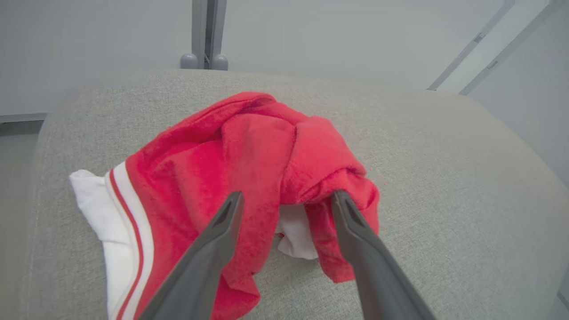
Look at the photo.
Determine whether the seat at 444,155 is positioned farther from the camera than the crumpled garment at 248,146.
Yep.
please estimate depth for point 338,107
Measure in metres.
0.322 m.
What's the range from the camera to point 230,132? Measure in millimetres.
162 mm.
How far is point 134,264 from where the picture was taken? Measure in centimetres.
13.8 cm.
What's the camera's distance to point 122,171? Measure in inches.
6.3 in.
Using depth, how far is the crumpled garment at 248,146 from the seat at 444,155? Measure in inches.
13.1 in.
